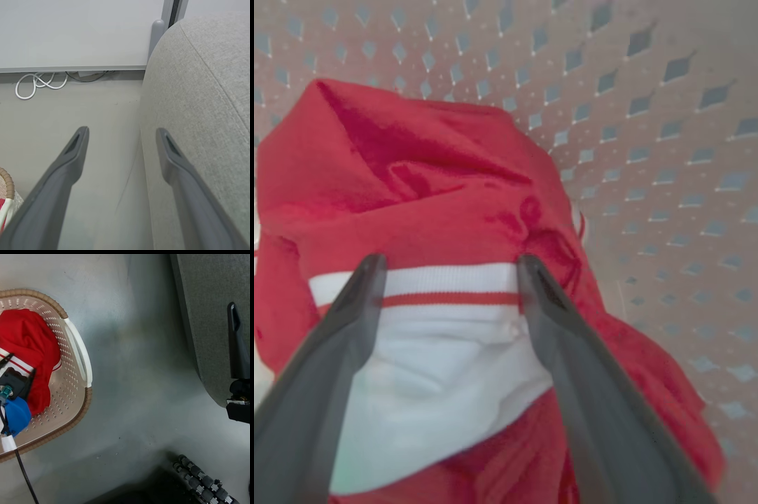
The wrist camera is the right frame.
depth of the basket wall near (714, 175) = 11 centimetres
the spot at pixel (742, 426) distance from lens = 11 centimetres
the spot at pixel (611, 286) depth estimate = 16 centimetres
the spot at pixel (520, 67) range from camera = 11 centimetres
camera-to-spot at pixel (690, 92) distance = 9 centimetres
